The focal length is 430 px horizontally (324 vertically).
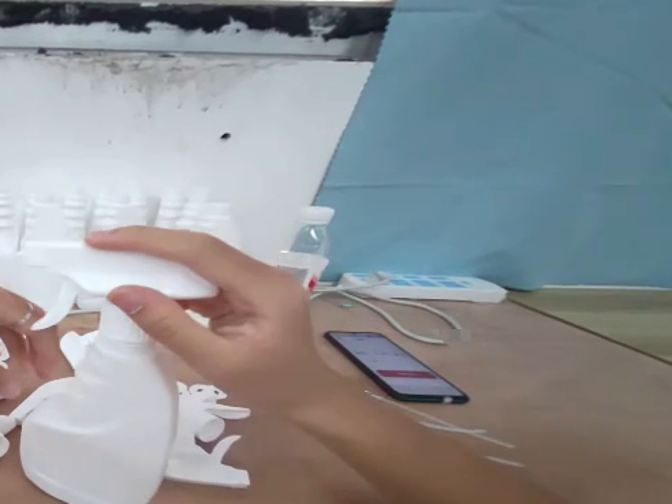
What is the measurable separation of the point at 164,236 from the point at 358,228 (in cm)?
73.4

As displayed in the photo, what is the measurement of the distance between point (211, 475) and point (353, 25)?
744 mm

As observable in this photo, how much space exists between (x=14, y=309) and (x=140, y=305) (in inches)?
2.89

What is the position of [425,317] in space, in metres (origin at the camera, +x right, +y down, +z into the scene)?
(0.120, 0.130, 0.822)

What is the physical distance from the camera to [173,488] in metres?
0.310

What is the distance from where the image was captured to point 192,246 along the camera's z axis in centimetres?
17.8

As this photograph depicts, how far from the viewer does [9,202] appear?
1.684ft

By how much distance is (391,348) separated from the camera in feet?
2.191

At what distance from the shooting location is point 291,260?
56.4cm

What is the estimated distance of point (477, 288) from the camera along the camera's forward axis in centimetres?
98.3

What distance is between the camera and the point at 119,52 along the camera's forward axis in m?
0.593

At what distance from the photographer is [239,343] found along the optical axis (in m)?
0.187

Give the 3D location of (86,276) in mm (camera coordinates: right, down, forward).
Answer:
(-91, 8, 172)

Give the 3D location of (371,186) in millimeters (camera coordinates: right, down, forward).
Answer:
(44, -131, 858)

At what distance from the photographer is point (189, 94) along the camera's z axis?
64.1cm
